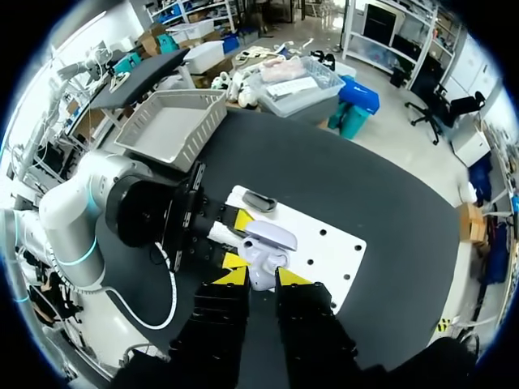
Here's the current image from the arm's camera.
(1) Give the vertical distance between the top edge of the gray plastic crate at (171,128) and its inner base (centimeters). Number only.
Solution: 7.9
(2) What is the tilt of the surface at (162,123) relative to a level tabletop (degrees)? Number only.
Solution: 1
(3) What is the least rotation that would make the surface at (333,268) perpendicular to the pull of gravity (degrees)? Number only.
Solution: 0
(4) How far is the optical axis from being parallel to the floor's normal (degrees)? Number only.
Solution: 22
